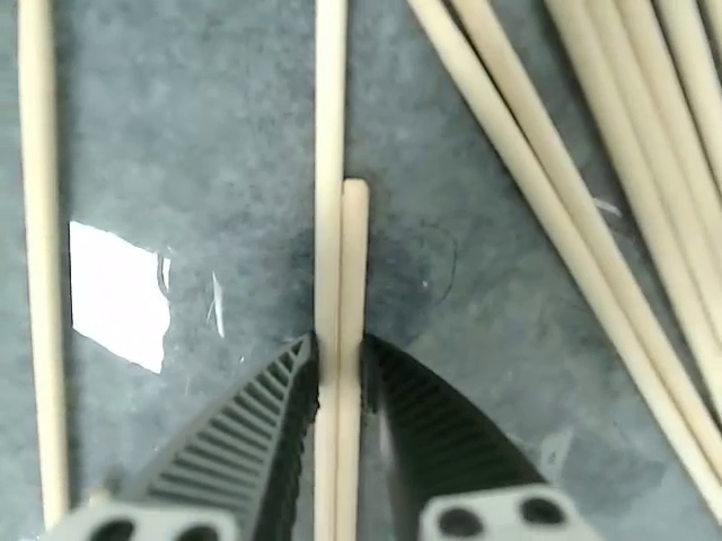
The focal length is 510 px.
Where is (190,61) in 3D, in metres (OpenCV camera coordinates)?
(-0.033, -0.041, 0.099)

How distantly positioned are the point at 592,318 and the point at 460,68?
68 millimetres

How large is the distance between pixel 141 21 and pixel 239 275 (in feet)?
0.174

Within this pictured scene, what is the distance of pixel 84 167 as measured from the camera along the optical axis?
0.341 feet

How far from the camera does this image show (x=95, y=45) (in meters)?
0.097

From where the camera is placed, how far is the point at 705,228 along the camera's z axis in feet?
0.380

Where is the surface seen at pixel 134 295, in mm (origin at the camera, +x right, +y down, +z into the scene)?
(-50, 6, 114)

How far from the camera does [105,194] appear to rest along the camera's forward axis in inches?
4.18

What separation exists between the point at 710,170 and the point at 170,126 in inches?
4.56

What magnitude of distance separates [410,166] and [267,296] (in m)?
0.043

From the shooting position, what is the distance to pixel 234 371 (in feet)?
0.400

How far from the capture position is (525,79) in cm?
10.3

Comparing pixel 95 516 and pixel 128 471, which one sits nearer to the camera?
pixel 95 516

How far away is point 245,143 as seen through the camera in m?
0.105

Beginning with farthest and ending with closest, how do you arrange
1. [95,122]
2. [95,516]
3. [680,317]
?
[680,317], [95,122], [95,516]

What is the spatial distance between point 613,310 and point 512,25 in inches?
2.72

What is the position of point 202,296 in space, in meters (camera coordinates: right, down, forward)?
(-0.035, 0.006, 0.115)

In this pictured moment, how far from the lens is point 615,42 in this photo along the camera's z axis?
10.2 cm

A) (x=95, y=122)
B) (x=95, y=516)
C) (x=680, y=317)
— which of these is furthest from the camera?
(x=680, y=317)

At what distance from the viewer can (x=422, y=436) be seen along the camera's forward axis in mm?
91

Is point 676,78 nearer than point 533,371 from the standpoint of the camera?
Yes

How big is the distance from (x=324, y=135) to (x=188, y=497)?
70mm

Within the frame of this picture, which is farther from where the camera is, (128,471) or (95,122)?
(128,471)
